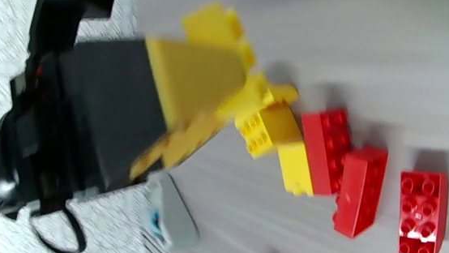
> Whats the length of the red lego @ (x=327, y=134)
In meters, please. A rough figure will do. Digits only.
0.06
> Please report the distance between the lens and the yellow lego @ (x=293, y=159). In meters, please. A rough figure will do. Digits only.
0.27
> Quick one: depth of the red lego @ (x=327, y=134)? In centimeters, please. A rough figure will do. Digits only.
25
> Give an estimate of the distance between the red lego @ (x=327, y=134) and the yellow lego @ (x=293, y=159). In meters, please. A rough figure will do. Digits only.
0.04
